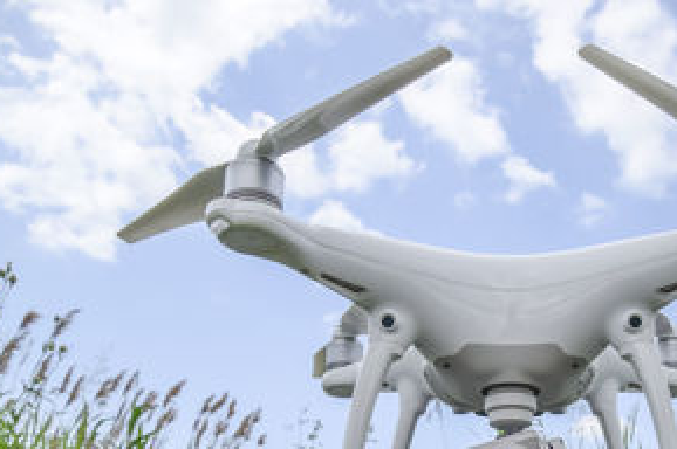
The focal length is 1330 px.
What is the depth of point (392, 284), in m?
0.635
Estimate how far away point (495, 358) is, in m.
0.653
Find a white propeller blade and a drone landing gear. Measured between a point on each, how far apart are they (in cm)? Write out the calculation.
White propeller blade: at (279, 143), depth: about 64.0 cm
Drone landing gear: at (659, 408), depth: about 62.0 cm
Difference in the image plane: about 22.0 cm
Depth difference = 64.0 - 62.0 = 2.0 cm
Total distance = sqrt(difference in the image plane^2 + depth difference^2) = sqrt(22.0^2 + 2.0^2) = 22.1 cm
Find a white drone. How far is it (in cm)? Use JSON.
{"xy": [507, 305], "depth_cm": 64.1}
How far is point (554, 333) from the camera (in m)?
0.642
